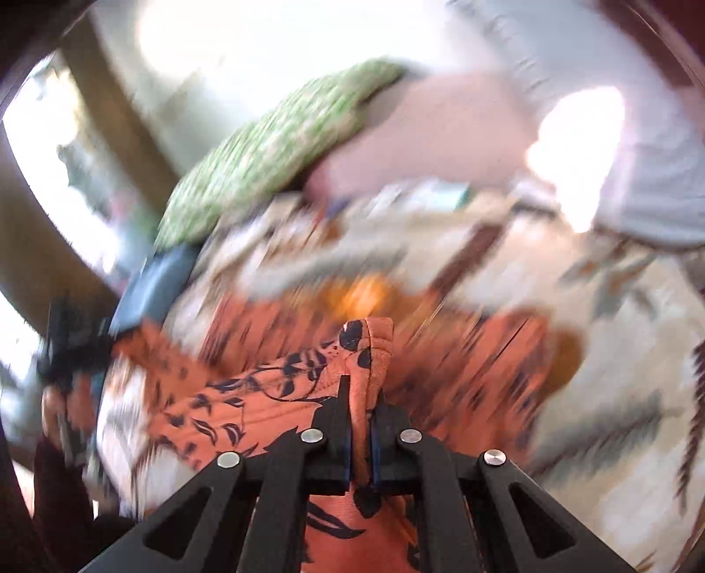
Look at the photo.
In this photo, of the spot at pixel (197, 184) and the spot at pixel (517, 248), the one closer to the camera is the spot at pixel (517, 248).
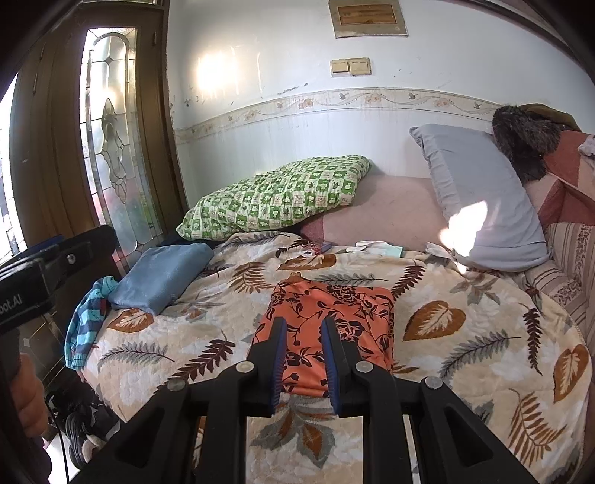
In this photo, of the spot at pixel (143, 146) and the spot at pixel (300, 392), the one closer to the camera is the spot at pixel (300, 392).
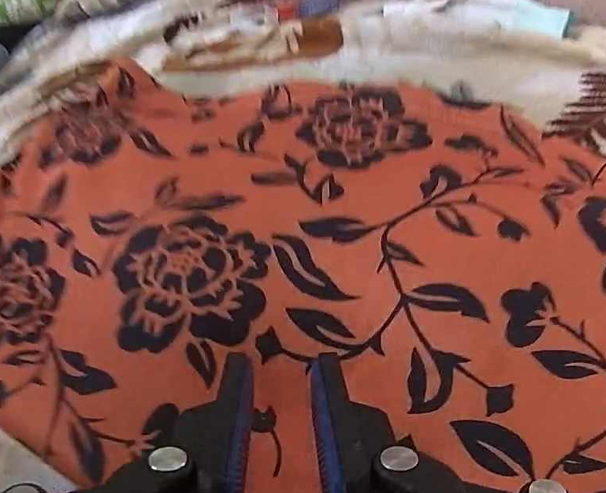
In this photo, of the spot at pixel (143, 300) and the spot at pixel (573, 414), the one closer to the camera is the spot at pixel (573, 414).
